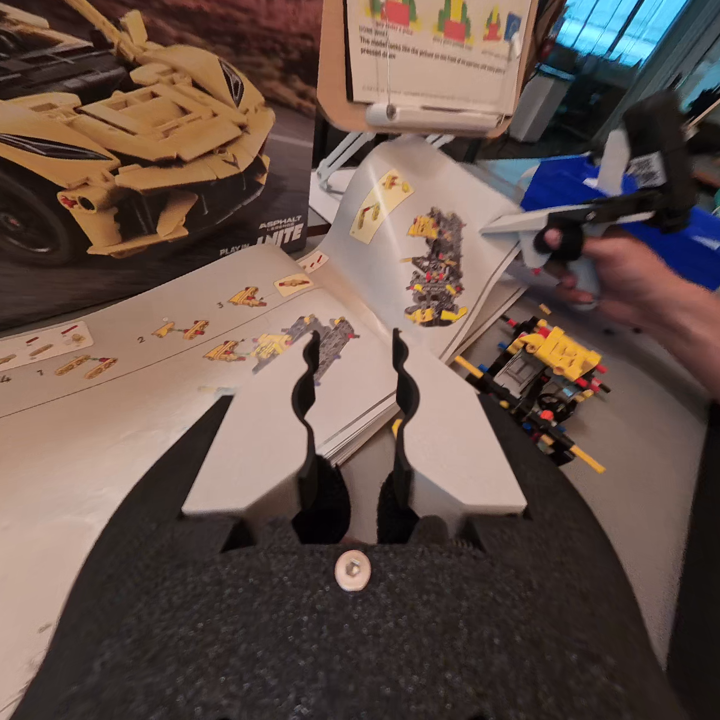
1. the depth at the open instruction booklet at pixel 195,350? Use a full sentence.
From the viewpoint of this photo, the open instruction booklet at pixel 195,350 is 22.5 cm away.
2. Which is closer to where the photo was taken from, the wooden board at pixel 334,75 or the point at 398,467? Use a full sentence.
Comparing the wooden board at pixel 334,75 with the point at 398,467, the nearer to the camera is the point at 398,467.
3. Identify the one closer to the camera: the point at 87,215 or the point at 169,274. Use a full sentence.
Looking at the point at 87,215 and the point at 169,274, the camera sits closer to the point at 87,215.
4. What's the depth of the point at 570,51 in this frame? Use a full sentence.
Along the camera's viewing axis, the point at 570,51 is 435.6 cm out.
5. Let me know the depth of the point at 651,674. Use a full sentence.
The distance from the camera to the point at 651,674 is 4.3 cm.
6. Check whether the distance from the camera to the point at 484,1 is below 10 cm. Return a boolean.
False
